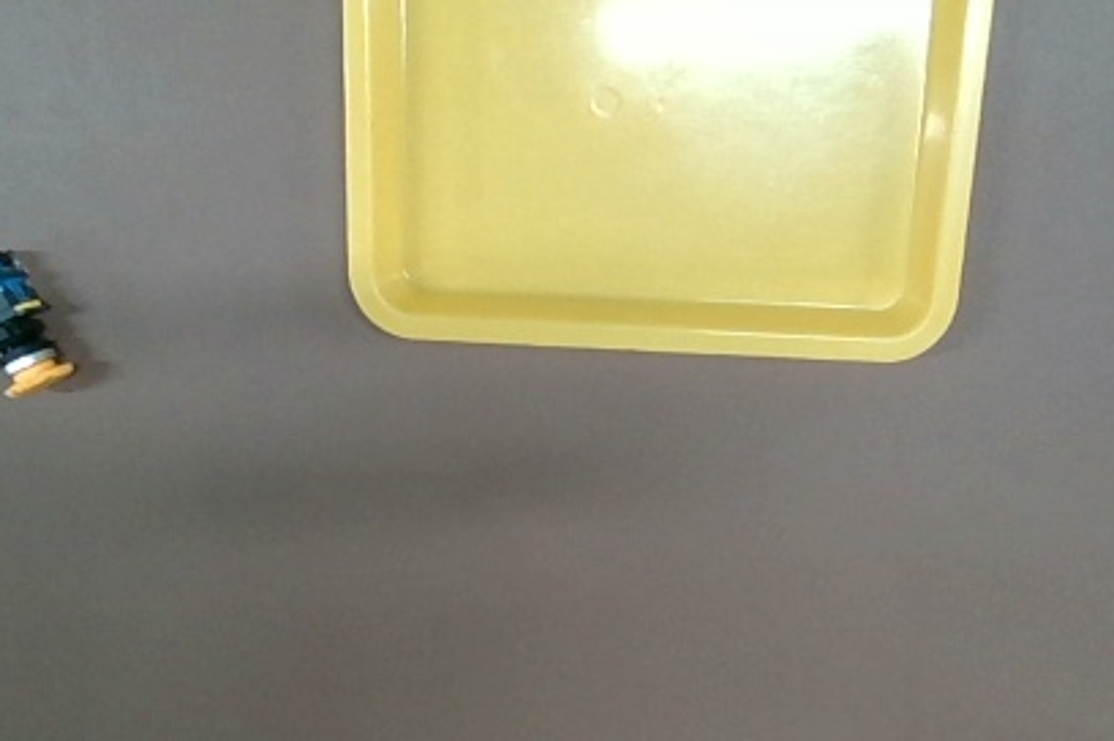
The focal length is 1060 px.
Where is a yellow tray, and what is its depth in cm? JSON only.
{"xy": [649, 322], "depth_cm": 58.1}
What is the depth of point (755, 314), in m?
0.59
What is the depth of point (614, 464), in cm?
62.3
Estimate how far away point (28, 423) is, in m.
0.64
